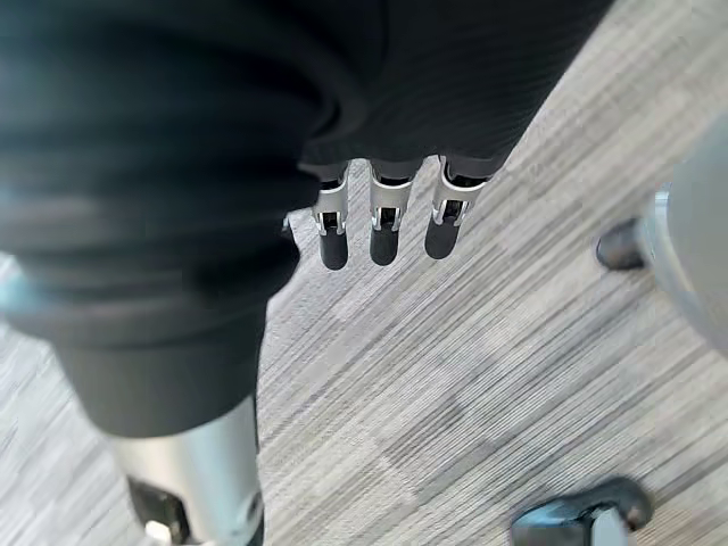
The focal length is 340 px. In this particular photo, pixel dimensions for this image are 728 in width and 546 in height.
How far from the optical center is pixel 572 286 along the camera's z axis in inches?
19.99

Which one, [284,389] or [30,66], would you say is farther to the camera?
[284,389]

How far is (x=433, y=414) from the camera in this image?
56.7cm

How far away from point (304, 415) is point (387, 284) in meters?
0.293

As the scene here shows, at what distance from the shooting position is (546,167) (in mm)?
526

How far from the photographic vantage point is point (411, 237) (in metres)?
0.595

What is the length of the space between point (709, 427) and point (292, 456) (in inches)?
25.08

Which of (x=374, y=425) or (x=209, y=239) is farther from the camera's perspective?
(x=374, y=425)

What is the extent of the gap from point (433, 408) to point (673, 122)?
0.542 metres

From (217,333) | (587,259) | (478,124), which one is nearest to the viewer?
(217,333)

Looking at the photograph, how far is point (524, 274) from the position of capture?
0.530 metres

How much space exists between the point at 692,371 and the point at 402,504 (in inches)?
18.33

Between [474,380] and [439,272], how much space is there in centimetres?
18.2

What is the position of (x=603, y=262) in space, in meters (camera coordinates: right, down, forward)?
(0.353, -0.037, 0.491)

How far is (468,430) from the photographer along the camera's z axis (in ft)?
1.796

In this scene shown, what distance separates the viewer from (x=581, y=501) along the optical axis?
0.480 meters

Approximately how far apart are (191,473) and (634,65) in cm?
70.9

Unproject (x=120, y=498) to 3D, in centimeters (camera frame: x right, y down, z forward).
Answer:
(-57.4, 51.3, 83.2)

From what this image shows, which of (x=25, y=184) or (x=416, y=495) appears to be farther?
(x=416, y=495)

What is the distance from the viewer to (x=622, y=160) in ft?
1.615

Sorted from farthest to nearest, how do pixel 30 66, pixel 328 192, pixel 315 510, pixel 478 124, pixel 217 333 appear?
pixel 315 510 > pixel 328 192 > pixel 478 124 > pixel 217 333 > pixel 30 66

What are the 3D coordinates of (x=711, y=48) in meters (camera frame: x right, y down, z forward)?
(0.496, -0.335, 0.458)

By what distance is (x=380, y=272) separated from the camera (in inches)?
24.06
